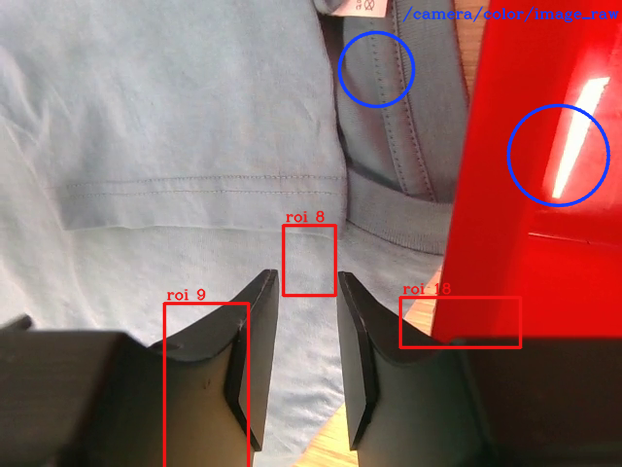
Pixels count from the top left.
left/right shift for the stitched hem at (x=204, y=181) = 5.0 centimeters to the left.
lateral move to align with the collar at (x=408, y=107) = 3.8 centimeters to the right.
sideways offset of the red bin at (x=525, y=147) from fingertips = 4.0 centimeters to the right.
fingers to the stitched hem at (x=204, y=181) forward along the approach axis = 5.5 centimeters.
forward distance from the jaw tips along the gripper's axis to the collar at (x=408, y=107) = 4.2 centimeters.
